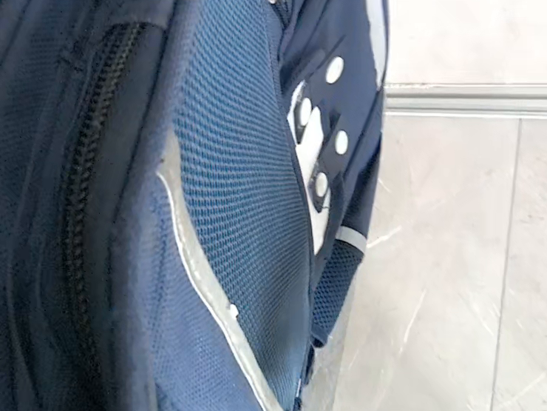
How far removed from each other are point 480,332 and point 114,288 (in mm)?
752

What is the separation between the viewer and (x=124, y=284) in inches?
3.51

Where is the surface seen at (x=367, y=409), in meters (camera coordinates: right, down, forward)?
(0.121, 0.267, 0.769)

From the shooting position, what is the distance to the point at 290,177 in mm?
199

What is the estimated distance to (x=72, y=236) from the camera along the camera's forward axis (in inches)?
3.62

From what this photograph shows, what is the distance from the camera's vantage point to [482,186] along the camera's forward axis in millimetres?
833

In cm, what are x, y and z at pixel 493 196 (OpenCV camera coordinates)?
(30.1, -1.4, 82.3)

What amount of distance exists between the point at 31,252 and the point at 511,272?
0.782 metres

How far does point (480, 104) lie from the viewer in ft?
2.755

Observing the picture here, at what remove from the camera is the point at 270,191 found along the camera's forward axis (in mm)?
181

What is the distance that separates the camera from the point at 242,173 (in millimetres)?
157

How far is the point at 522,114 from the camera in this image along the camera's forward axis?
83.7cm

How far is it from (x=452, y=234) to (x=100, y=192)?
0.781 m

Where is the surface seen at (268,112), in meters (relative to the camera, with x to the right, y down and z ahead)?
(-0.003, -0.030, 0.174)

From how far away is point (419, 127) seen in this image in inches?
34.87

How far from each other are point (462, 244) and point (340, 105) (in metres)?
0.565

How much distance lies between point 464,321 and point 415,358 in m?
0.080

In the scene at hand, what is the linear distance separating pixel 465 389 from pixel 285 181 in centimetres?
64.7
